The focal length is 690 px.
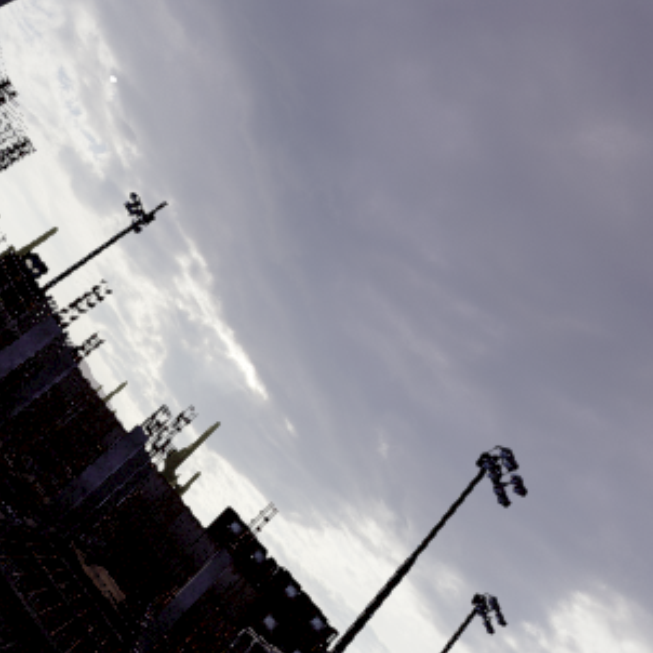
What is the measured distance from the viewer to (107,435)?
54.9 meters

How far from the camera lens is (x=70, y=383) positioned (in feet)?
181

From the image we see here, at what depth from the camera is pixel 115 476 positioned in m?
28.5

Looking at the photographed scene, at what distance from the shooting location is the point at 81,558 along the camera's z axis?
28.2 meters

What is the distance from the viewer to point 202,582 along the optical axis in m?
28.3

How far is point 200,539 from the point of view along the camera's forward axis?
54.5m
